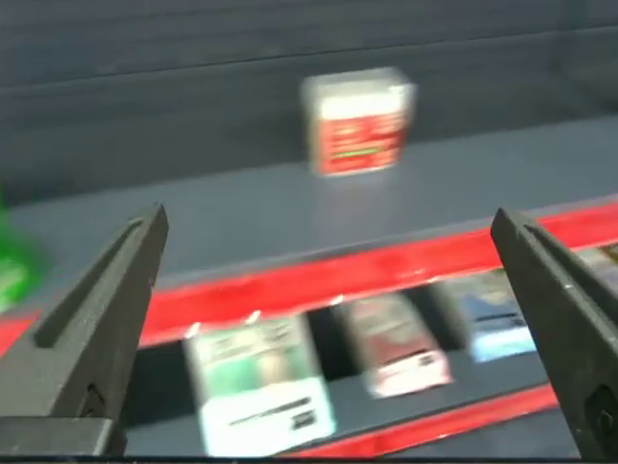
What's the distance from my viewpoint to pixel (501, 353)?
Around 0.738 m.
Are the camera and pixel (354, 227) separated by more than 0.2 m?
Yes.
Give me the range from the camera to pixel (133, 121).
Around 0.547 m.
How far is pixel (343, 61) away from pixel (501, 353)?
Around 0.548 m.
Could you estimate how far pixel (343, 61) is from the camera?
Around 0.588 m.
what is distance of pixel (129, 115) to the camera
Around 0.560 m.
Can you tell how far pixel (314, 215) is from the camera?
Around 0.398 m.
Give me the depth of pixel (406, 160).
Around 0.457 m.
